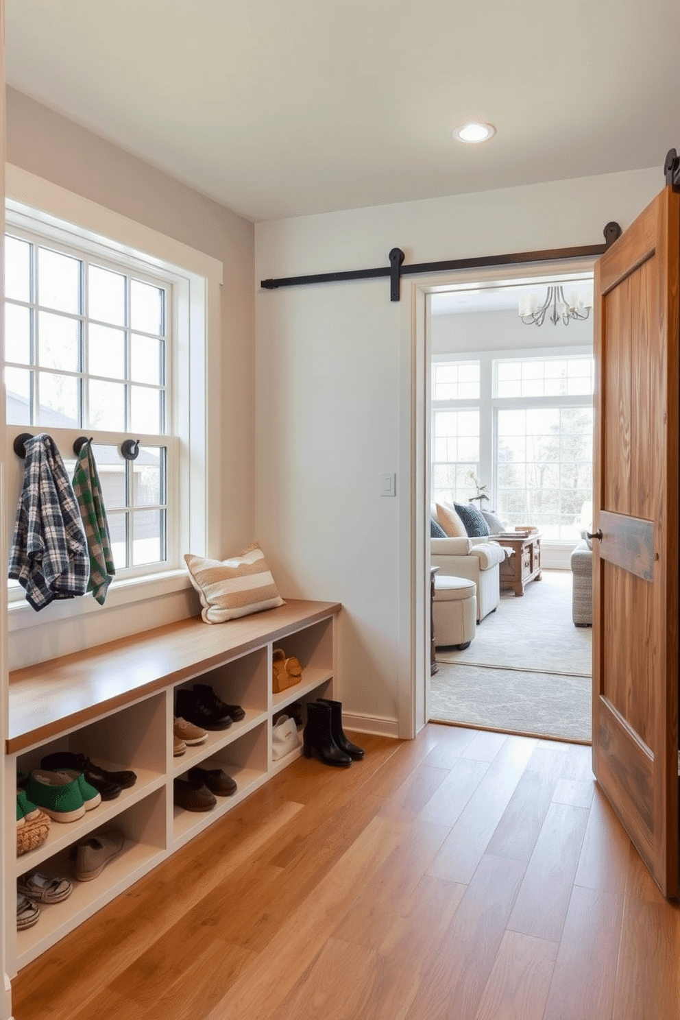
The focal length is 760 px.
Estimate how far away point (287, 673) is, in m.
3.256
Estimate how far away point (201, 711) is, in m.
2.770
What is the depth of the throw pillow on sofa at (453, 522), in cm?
630.5
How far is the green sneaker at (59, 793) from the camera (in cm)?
205.9
